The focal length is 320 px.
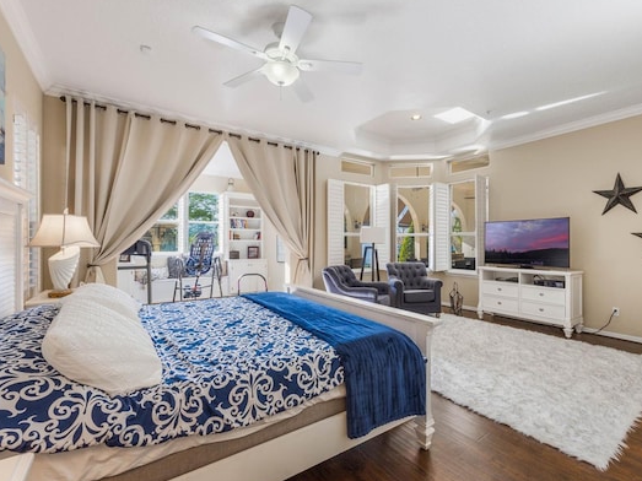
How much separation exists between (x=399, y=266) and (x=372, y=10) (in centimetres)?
355

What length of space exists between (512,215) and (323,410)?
176 inches

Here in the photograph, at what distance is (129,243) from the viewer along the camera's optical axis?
3761 mm

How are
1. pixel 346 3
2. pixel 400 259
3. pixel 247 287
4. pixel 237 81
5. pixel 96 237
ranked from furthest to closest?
pixel 247 287 > pixel 400 259 > pixel 96 237 > pixel 237 81 > pixel 346 3

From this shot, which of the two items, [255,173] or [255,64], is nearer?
[255,64]

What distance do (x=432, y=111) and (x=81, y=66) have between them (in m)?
3.83

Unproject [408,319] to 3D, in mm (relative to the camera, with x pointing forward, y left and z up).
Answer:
(2014, -572, -511)

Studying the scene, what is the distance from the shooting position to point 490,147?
16.3 ft

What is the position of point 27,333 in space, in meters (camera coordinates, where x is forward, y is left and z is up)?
(1.54, 1.30, -0.42)

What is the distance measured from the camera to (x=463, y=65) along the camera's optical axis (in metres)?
2.77

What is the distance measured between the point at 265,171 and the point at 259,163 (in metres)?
0.13

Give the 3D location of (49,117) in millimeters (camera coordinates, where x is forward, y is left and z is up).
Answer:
(3467, 2706, 1242)

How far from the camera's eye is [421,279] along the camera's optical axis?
4.80 m

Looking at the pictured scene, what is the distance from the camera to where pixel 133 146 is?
382 centimetres

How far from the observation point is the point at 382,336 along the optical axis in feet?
5.95

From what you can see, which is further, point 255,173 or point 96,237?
point 255,173

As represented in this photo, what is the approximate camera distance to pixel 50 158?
3470mm

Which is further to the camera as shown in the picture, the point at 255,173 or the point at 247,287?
the point at 247,287

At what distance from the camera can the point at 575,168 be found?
4.02 metres

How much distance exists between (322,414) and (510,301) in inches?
148

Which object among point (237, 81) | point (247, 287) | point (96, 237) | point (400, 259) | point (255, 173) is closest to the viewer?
point (237, 81)

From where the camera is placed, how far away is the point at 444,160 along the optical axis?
5635 mm

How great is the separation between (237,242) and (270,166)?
3228 mm
